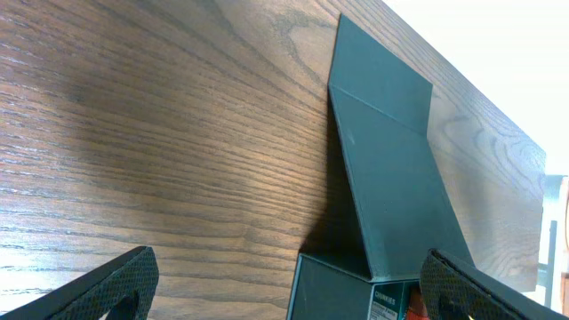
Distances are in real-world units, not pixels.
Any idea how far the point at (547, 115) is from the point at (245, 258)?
Approximately 28.6 inches.
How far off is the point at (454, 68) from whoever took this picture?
18.2 inches from the camera.
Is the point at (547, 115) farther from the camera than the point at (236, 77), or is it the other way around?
It's the point at (547, 115).
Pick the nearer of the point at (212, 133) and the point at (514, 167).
Should be the point at (212, 133).
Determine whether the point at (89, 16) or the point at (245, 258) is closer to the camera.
The point at (89, 16) is closest.
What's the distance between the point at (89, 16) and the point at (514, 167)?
Estimated: 32.6 inches.
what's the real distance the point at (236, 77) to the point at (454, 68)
Approximately 15.7 inches.
